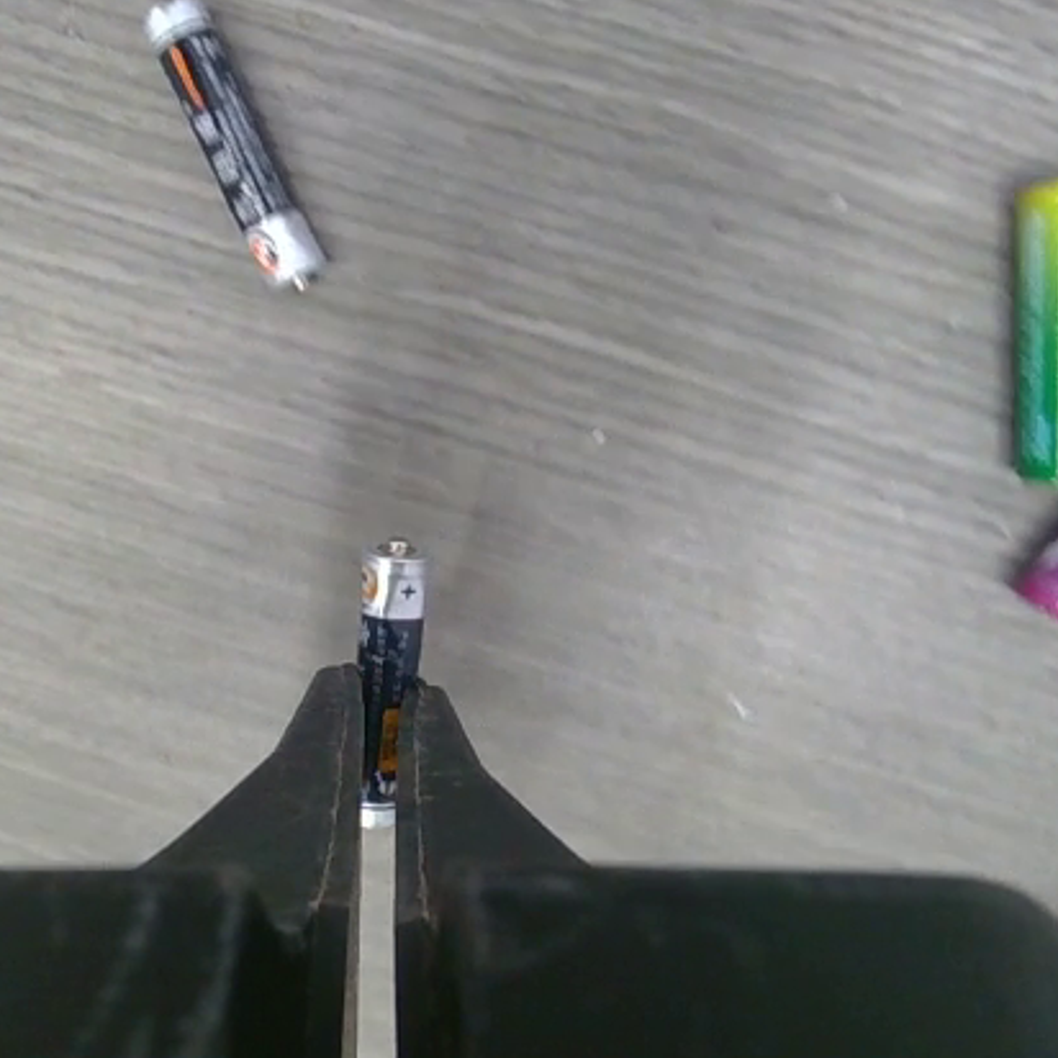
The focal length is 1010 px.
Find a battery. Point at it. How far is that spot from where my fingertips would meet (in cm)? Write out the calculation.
Where the fingertips would meet: pixel (383, 704), depth ≈ 14.9 cm
Battery: pixel (394, 568), depth ≈ 13.9 cm
Ahead = object depth − fingertip depth = 13.9 − 14.9 = -1.0 cm
Right of the fingertips ≈ 0.2 cm
Down from the fingertips ≈ -2.0 cm
Straight-line distance = √(ahead² + right² + down²) = √((-1.0)² + 0.2² + (-2.0)²) = 2.2 cm
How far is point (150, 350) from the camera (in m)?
0.164
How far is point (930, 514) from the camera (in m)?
0.160
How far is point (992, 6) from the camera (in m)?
0.141
